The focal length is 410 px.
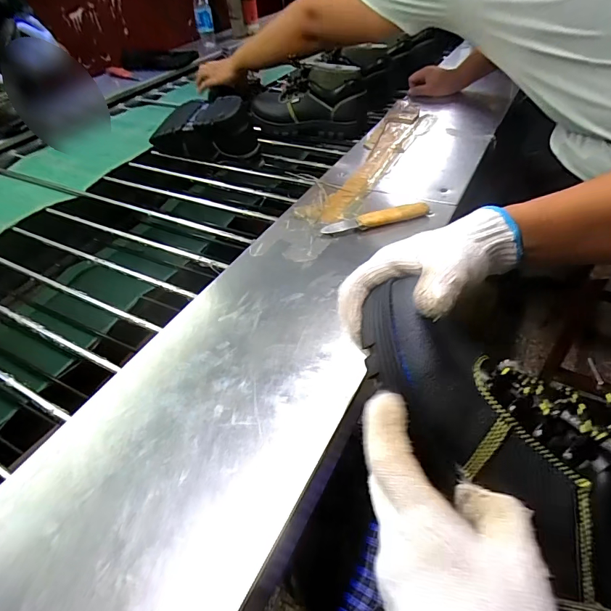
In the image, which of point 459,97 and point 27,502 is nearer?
point 27,502

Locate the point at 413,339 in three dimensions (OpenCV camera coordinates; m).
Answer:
(0.076, 0.024, 0.284)

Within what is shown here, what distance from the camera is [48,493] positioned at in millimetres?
343

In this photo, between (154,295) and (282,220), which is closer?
(282,220)

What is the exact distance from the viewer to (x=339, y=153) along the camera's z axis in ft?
2.84

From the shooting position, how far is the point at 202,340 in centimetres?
45.6

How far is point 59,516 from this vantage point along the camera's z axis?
327mm

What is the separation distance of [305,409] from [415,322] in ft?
0.48

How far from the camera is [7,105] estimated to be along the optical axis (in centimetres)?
96.9

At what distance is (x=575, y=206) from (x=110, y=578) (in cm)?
46.3

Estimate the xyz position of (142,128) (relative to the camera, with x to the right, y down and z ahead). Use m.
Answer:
(-0.429, -0.467, 1.074)

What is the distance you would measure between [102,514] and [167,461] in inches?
2.35

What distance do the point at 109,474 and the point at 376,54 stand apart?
998 mm

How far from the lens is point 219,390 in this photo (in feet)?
1.33

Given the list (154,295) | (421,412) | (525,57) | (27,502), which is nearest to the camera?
(421,412)

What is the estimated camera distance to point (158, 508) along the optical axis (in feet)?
1.07

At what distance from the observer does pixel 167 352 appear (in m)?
0.45

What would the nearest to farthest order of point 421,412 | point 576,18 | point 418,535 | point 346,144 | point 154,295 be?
point 418,535
point 421,412
point 576,18
point 346,144
point 154,295

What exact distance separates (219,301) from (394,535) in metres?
0.34

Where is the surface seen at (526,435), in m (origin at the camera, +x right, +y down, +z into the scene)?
(0.138, 0.082, 0.255)

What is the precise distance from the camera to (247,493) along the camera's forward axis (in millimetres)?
330

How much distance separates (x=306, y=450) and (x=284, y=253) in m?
0.29

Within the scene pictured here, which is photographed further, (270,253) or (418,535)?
(270,253)
